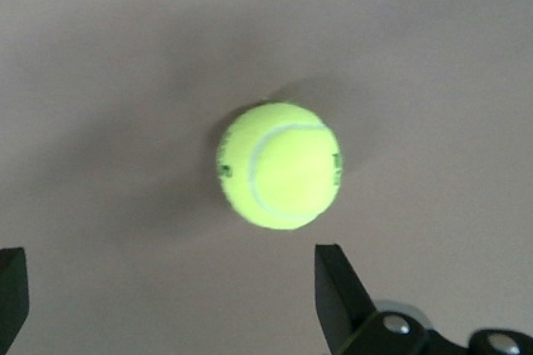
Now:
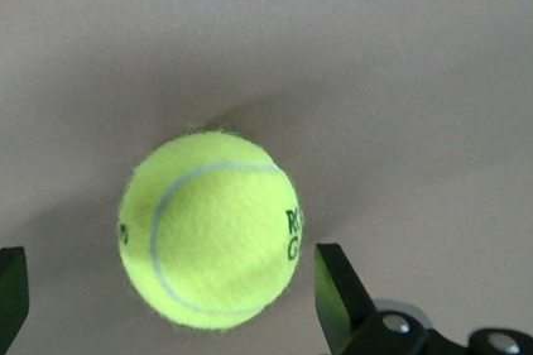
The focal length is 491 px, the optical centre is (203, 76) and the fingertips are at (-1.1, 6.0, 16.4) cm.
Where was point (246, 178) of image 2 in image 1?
[306, 134]
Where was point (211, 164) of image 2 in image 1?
[283, 125]
